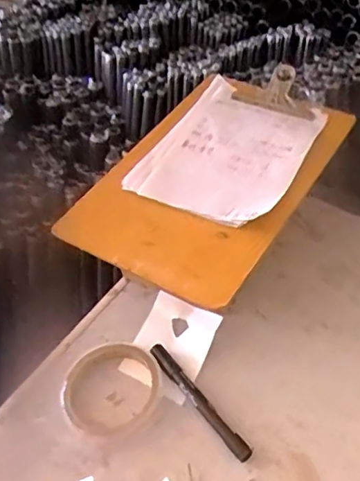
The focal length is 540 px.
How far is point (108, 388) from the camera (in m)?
0.501
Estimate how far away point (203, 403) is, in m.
0.497
